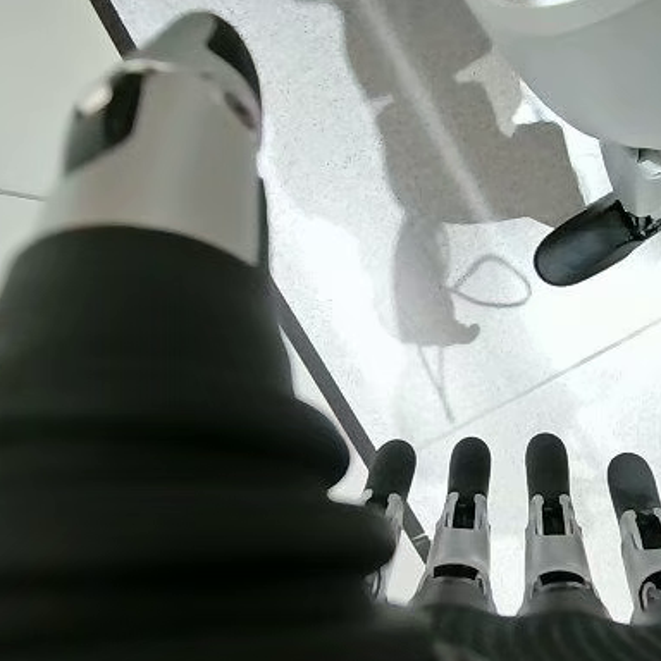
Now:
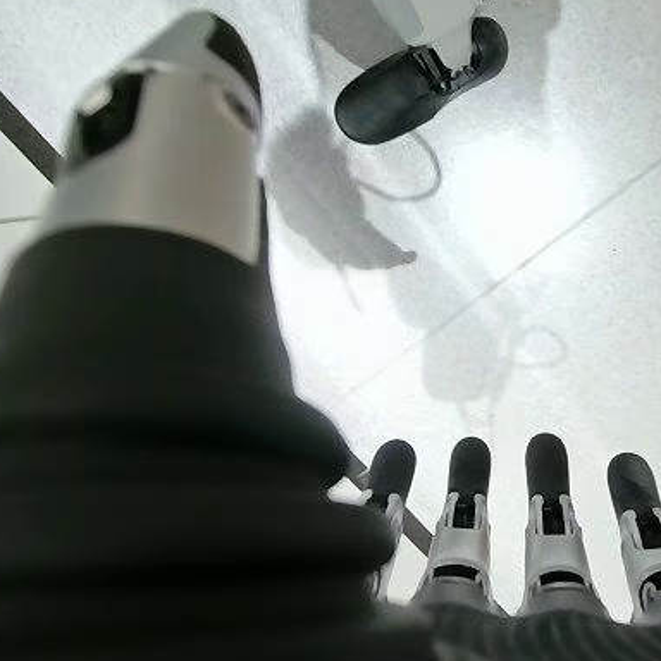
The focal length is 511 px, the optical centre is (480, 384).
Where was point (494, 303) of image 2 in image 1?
[583, 377]
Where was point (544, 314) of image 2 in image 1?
[635, 396]
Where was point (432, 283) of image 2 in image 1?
[523, 347]
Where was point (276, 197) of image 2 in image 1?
[390, 245]
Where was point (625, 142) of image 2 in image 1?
out of view
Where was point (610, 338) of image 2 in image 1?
out of view
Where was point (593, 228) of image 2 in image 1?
out of view
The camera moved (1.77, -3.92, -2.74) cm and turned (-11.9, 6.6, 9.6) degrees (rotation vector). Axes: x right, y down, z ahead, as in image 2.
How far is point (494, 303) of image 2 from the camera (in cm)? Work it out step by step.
In image 1: (583, 377)
Lens distortion: small
Without the rotation = (583, 377) rotated by (11.9, -6.6, -9.6) degrees = (513, 258)
Shift in y = 258 - 303 = -45 px
Pixels from centre = 258 - 384 = -126 px
Depth = (focal length * move down - pixels from centre * move ahead) / shift = (511 * (-3.92) - (-126) * (-2.74)) / (-45) = (-2003.12 - 345.24) / (-45) = -2348.36 / (-45) = 52.2 cm
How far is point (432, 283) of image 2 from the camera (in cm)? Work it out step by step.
In image 1: (523, 347)
Lens distortion: small
Without the rotation = (523, 347) rotated by (11.9, -6.6, -9.6) degrees = (448, 236)
Shift in y = 236 - 283 = -47 px
Pixels from centre = 236 - 384 = -148 px
Depth = (focal length * move down - pixels from centre * move ahead) / shift = (511 * (-3.92) - (-148) * (-2.74)) / (-47) = (-2003.12 - 405.52) / (-47) = -2408.64 / (-47) = 51.2 cm
